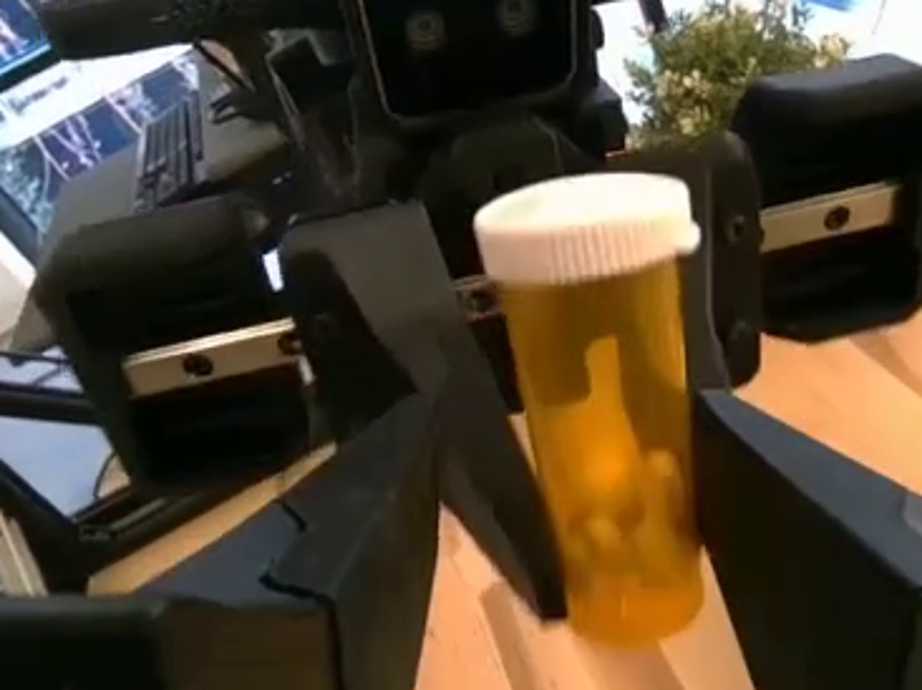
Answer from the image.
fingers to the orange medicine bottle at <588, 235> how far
1.2 inches away.
